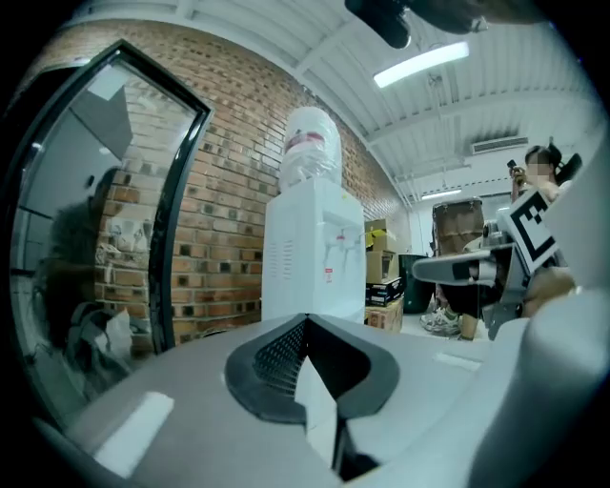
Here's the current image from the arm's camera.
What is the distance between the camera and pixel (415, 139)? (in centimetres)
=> I'd say 217.5 cm.
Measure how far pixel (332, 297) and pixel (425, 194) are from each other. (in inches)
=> Approximately 218.0 in.
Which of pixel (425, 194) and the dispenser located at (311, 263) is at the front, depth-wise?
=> Should be the dispenser located at (311, 263).
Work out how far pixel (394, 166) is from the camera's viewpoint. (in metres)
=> About 3.072 m.
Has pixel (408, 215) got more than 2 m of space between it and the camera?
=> Yes.
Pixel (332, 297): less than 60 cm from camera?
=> Yes.
